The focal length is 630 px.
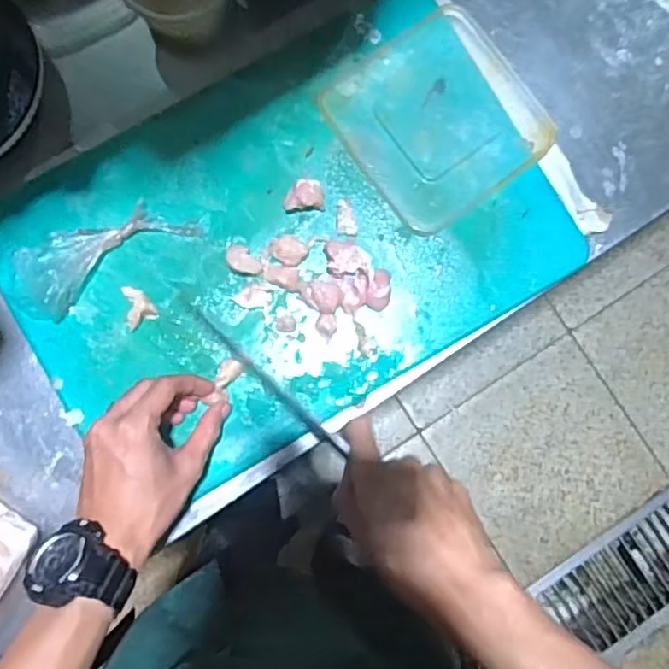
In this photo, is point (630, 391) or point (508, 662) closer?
point (508, 662)

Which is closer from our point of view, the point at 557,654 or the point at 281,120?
the point at 557,654

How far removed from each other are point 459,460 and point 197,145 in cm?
95.7

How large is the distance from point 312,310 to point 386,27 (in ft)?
0.85

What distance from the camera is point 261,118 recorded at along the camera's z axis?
53.3cm

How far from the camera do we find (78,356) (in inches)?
20.20

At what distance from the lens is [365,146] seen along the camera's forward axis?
1.762 ft

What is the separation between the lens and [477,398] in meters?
1.32

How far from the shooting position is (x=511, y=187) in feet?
1.77

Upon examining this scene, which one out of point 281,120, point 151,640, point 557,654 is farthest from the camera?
point 281,120

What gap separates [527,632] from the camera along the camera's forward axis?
13.92 inches

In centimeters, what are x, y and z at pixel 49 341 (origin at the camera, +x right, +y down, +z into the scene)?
(-23.2, 0.5, 51.0)

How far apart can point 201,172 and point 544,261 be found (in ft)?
0.99

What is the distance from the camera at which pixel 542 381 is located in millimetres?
1331

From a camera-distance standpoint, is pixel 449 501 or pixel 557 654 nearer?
pixel 557 654

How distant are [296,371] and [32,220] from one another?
0.25 m

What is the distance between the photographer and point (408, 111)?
540 mm

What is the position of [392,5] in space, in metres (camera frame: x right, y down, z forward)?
(0.051, -0.291, 0.548)

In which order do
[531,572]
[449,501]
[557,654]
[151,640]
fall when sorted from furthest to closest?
[531,572]
[151,640]
[449,501]
[557,654]

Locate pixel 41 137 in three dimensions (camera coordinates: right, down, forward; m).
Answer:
(-0.248, -0.167, 0.528)

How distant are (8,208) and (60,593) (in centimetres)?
31.0

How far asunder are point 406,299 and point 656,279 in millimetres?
1048

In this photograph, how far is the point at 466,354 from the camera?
1.34 m
